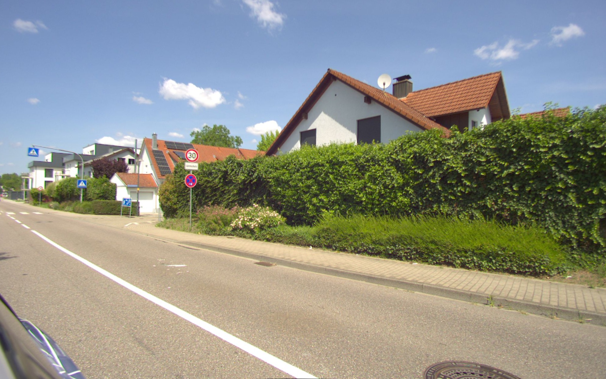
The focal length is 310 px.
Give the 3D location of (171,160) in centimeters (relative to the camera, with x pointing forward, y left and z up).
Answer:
(3597, 1446, 306)

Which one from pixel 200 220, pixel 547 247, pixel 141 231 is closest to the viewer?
pixel 547 247

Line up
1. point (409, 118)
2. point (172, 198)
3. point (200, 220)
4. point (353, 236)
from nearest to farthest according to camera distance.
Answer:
point (353, 236)
point (409, 118)
point (200, 220)
point (172, 198)

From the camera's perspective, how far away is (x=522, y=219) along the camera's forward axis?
684cm

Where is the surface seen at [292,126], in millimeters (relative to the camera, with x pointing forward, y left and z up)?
(19061, 347, 3627)

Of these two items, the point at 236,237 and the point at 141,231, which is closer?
the point at 236,237

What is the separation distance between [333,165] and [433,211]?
316 cm

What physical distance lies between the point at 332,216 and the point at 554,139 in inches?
206

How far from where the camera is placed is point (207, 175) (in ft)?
49.3

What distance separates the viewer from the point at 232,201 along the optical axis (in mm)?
14220

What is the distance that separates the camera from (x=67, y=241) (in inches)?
438

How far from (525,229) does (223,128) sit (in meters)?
74.1

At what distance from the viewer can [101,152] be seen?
3086 inches

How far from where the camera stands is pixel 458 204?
7.67 metres

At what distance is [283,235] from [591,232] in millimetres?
7086

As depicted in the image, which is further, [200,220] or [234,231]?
[200,220]

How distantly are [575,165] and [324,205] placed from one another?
5.98 meters

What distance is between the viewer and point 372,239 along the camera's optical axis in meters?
7.73

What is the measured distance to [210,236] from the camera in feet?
41.4

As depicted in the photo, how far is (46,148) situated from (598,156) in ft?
122

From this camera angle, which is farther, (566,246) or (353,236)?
(353,236)

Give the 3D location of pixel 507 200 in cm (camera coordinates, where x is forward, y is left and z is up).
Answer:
(695, -461, -26)

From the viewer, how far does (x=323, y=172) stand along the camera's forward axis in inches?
389
